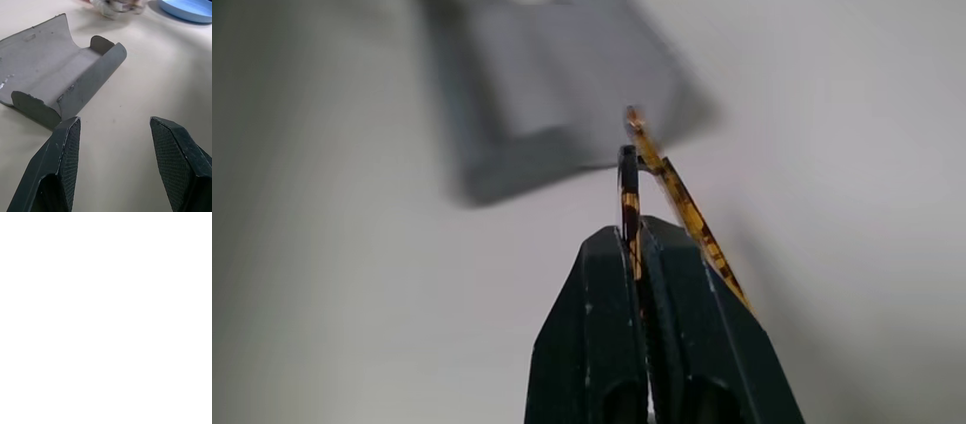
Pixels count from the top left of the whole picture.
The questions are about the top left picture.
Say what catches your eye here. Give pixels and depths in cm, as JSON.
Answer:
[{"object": "case", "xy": [46, 75], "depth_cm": 21.3}]

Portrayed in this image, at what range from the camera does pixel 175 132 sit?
0.252 ft

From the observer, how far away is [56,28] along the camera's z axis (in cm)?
22.5

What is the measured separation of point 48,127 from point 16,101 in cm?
3.7

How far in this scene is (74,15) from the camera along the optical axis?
0.361 metres

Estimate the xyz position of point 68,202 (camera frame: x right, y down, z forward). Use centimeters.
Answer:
(-1.5, 3.8, 6.7)

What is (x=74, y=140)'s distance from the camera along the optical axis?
0.274ft

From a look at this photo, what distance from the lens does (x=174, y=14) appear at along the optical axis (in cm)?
46.2

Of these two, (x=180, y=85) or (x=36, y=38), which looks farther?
(x=180, y=85)

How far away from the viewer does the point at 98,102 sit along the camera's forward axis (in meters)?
0.200

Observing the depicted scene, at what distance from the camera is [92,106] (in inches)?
7.65

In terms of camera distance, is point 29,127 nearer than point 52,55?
Yes

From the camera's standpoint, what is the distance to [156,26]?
1.281 ft

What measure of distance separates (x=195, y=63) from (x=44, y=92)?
0.838 ft

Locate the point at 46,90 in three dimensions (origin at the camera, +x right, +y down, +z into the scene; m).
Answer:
(-0.069, -0.018, 0.199)

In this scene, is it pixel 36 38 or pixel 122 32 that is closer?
pixel 36 38

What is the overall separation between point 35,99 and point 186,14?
1.523 feet

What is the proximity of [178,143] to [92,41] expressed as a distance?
218mm
